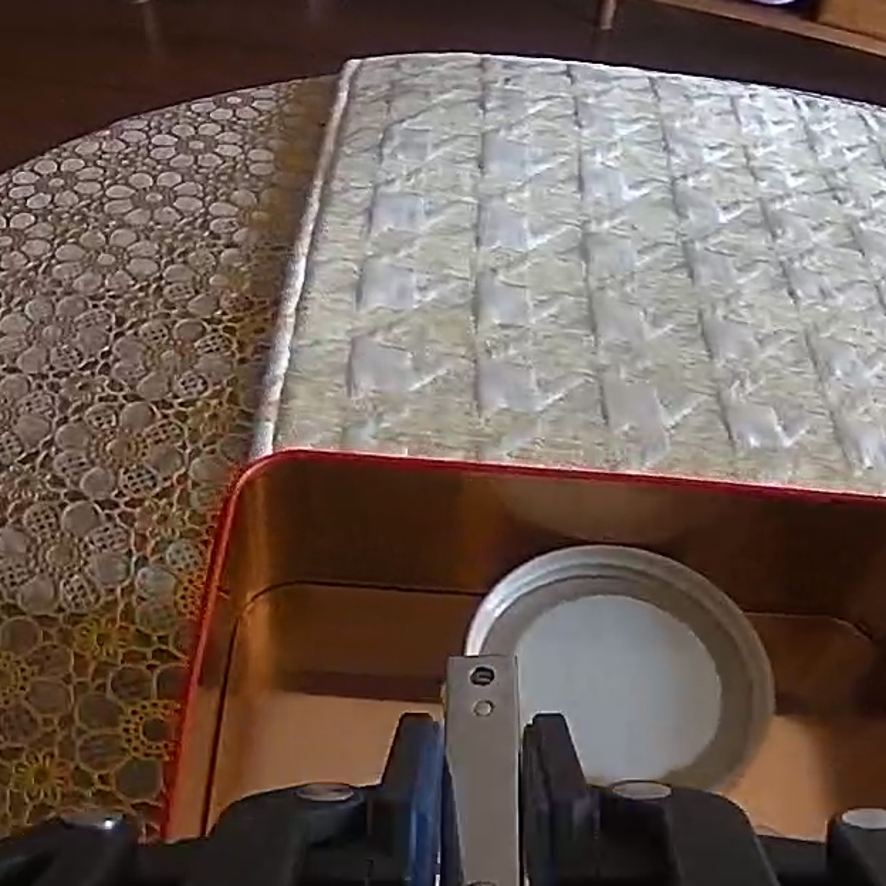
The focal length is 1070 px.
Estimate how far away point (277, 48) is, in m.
1.532
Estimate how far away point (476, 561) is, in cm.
27.4
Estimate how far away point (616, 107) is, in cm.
48.1
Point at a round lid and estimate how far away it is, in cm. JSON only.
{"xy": [659, 677], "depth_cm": 25.4}
